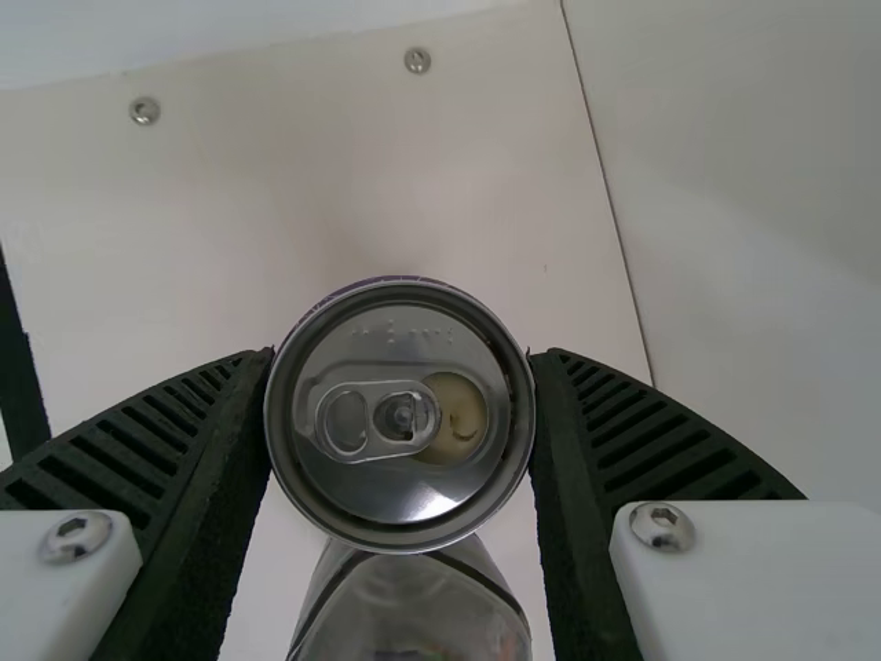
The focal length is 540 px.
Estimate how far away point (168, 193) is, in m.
0.265
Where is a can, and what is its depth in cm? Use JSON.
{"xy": [399, 405], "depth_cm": 10.6}
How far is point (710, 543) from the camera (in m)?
0.061
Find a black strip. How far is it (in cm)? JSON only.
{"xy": [25, 420], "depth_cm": 25.5}
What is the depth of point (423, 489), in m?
0.106
